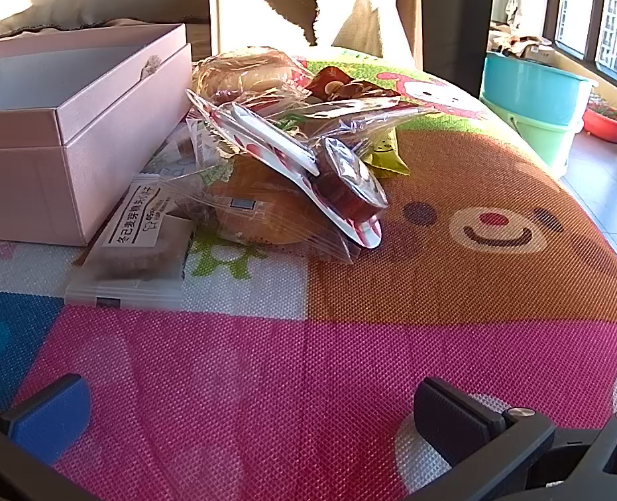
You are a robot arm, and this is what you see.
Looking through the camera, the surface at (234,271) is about 8.1 in away.
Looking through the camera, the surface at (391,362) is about 6.7 in away.
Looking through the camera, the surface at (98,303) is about 7.2 in away.
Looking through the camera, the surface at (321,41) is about 26.7 in away.
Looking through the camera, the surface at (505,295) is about 7.8 in away.
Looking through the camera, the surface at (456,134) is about 13.6 in away.
